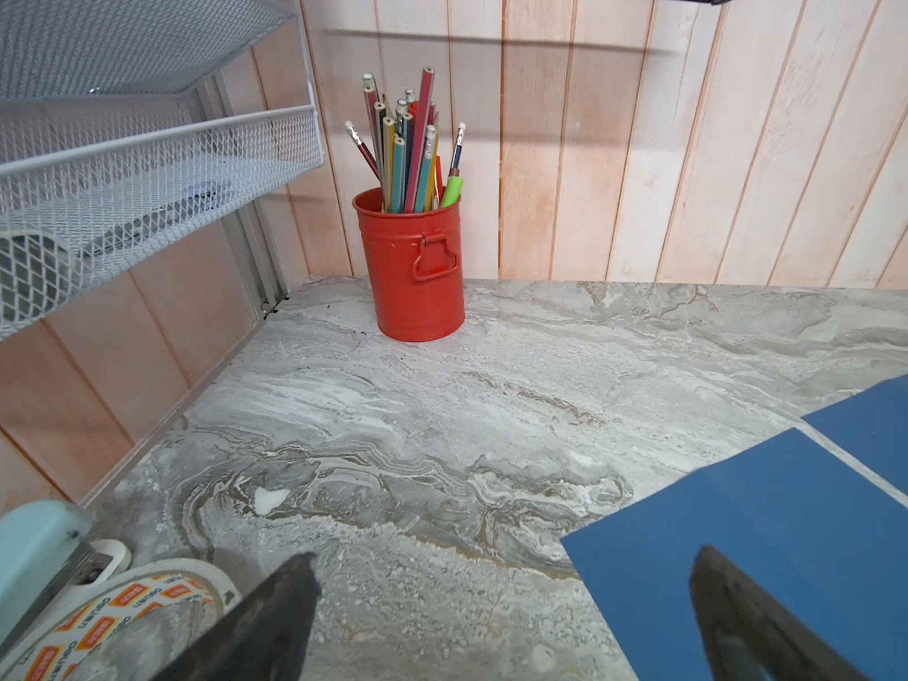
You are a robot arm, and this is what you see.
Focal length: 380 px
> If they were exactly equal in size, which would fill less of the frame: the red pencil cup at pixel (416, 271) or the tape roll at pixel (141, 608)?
The red pencil cup.
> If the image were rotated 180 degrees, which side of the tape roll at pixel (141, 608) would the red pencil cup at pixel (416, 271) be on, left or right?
Left.
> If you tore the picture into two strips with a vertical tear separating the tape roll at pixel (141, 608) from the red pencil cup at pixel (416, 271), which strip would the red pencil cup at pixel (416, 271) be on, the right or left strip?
Right.
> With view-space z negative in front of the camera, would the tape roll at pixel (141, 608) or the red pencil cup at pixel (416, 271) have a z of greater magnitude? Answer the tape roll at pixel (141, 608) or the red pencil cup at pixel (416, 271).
The red pencil cup.
